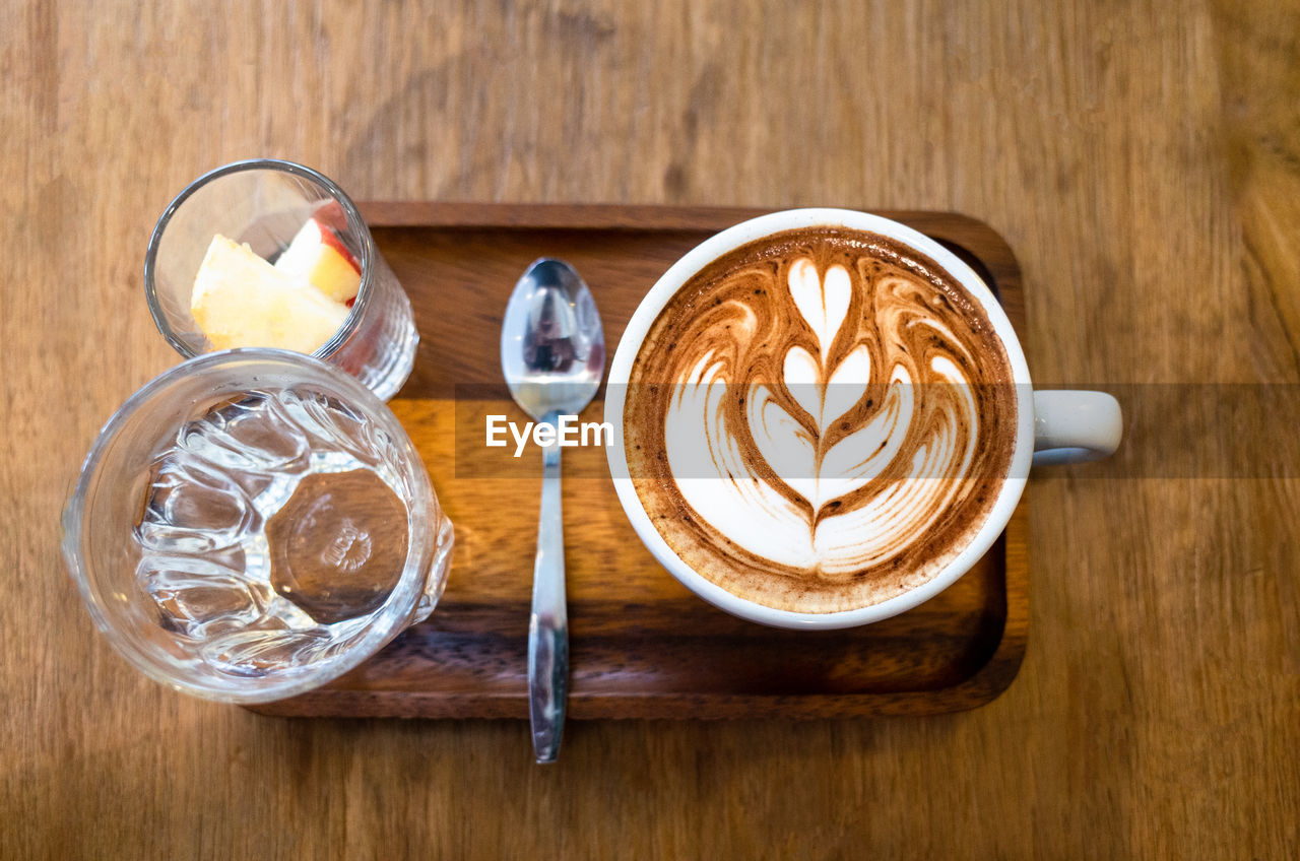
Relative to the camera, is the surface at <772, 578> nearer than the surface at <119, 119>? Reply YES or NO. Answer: YES.
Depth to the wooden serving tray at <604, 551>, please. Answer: 11.0 in.
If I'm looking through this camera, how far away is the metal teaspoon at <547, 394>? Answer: 11.1 in.
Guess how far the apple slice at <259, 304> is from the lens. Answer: 10.2 in.
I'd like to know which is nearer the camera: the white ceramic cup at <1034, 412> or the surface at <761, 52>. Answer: The white ceramic cup at <1034, 412>.
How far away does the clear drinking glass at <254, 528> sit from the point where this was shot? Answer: 10.8 in.
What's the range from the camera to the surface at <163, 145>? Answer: 12.4 in.
